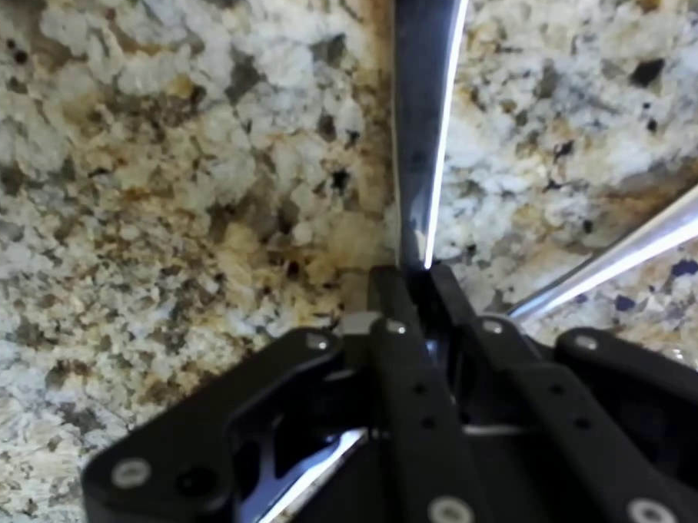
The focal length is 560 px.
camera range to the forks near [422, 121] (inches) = 6
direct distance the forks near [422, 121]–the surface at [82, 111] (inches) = 4
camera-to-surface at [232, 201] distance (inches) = 7
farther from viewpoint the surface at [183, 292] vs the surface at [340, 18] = surface at [183, 292]
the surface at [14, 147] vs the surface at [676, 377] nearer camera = surface at [676, 377]
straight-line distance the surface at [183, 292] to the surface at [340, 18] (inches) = 4
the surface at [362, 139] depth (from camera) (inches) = 6
